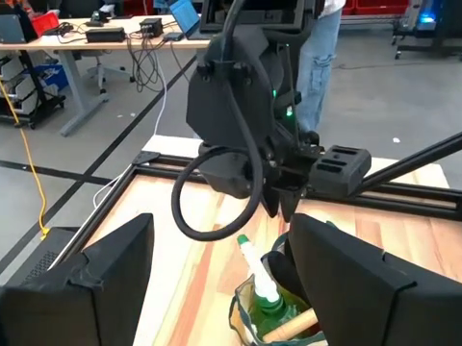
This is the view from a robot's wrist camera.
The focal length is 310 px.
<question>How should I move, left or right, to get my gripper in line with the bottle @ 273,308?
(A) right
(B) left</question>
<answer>A</answer>
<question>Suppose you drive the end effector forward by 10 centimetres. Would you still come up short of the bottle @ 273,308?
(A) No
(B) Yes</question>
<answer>B</answer>
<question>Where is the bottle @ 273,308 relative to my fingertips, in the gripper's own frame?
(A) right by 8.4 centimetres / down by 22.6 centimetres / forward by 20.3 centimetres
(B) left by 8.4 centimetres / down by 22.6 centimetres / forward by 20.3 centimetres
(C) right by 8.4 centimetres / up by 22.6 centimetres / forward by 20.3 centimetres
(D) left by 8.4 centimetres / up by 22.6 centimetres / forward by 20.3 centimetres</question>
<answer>A</answer>
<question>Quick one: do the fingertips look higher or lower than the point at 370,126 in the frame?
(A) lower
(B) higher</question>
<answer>A</answer>
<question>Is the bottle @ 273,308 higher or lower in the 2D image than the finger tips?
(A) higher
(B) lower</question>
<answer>B</answer>
